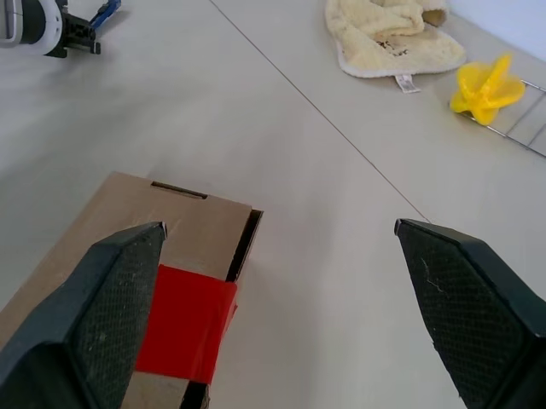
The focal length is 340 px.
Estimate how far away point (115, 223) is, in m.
0.184
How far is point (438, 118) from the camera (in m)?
0.381
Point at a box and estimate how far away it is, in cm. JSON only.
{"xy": [211, 229], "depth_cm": 18.5}
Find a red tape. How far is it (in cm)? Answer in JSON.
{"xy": [186, 348], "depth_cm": 14.0}
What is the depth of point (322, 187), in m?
0.300
